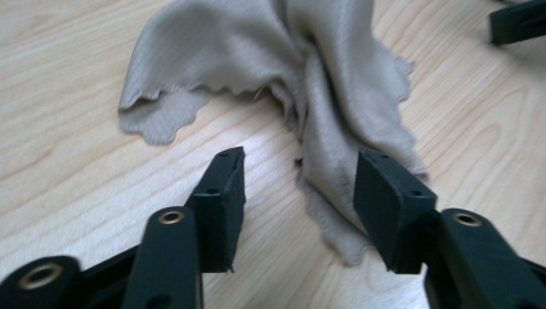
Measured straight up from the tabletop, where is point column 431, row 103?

0.0 inches.

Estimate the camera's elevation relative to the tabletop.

4.3 inches.

